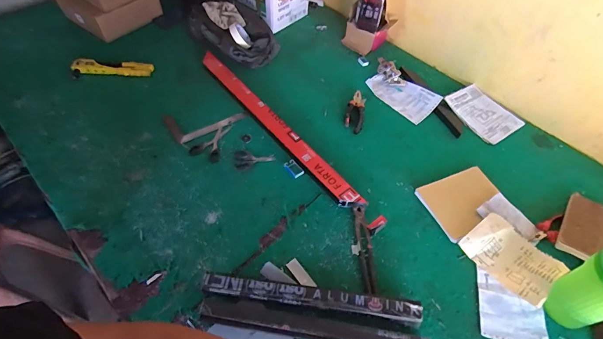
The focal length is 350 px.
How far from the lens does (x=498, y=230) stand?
33.04 inches

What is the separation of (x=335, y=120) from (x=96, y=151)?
0.680 meters

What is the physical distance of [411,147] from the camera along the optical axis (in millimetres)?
1035

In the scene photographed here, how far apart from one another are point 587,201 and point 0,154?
2221 mm

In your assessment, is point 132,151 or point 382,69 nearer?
point 132,151

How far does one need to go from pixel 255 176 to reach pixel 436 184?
1.606 feet

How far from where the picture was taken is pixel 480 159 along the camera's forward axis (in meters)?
1.014

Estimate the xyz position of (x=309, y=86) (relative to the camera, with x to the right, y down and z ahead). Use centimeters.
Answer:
(2.6, -27.8, 115.9)

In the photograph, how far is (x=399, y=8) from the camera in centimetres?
125.8

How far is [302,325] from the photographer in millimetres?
687

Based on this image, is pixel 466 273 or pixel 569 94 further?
pixel 569 94

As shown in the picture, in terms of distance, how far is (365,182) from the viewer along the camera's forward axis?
938 millimetres

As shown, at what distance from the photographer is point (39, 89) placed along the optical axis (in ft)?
3.444

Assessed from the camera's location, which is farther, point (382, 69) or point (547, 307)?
point (382, 69)

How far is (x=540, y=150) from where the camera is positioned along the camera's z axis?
3.411ft

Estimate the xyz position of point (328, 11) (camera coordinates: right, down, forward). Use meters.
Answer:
(0.113, -0.672, 1.463)

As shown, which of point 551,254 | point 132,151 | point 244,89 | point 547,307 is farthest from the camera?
point 244,89

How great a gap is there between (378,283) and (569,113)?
2.548 feet

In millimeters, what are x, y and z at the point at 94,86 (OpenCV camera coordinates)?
(-662, -266, 1116)

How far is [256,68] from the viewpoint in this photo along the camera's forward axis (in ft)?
3.917

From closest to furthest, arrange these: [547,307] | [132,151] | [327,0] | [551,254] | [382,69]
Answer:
[547,307] → [551,254] → [132,151] → [382,69] → [327,0]

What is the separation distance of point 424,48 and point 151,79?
3.120 feet

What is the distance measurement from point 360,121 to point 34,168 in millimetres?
905
